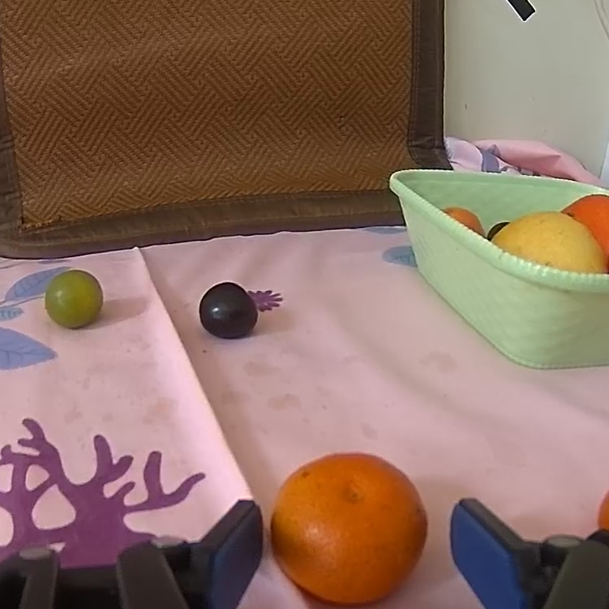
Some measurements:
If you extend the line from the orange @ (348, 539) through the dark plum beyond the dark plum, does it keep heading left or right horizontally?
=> Left
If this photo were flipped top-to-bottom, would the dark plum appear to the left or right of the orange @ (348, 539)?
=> Left
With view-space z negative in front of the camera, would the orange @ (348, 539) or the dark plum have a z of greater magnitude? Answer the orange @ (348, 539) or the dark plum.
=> The dark plum
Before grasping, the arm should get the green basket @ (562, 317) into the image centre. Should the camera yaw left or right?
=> Right
